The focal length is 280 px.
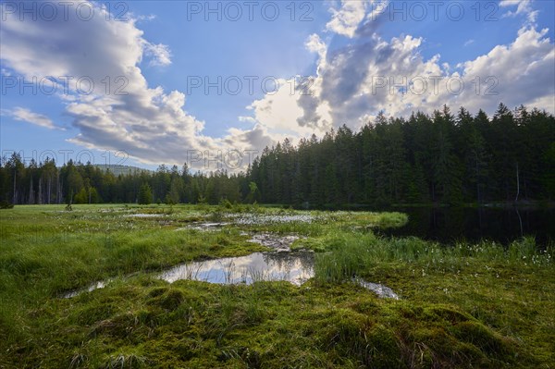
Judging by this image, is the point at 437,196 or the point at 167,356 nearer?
the point at 167,356

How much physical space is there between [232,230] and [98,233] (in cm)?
745

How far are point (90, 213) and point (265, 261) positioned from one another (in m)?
30.8

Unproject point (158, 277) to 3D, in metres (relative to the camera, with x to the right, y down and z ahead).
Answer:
(-3.58, 2.82, 8.32)

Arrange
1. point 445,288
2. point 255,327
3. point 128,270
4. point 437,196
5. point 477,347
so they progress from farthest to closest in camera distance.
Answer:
point 437,196 > point 128,270 > point 445,288 > point 255,327 > point 477,347

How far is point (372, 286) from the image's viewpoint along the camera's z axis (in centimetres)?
739

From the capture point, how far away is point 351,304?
5.23m

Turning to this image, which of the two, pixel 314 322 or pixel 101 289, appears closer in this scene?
pixel 314 322

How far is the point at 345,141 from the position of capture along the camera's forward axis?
7131 cm

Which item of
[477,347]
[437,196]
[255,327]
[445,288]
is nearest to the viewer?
[477,347]

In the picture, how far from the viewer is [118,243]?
11508 millimetres

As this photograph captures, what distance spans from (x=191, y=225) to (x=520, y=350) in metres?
22.5

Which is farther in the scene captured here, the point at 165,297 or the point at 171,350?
the point at 165,297

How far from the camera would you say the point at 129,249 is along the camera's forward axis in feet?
34.9

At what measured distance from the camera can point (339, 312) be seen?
4773 mm

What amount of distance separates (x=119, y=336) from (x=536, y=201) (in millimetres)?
65062

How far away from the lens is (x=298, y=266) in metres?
10.1

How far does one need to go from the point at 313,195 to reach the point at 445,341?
7021 centimetres

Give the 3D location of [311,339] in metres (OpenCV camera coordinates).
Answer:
(0.52, 2.40, 4.26)

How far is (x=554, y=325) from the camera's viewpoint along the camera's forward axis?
15.5 ft

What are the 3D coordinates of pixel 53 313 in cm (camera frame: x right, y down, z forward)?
(-448, 257, 551)

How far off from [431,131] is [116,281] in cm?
6366

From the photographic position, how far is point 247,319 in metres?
5.07
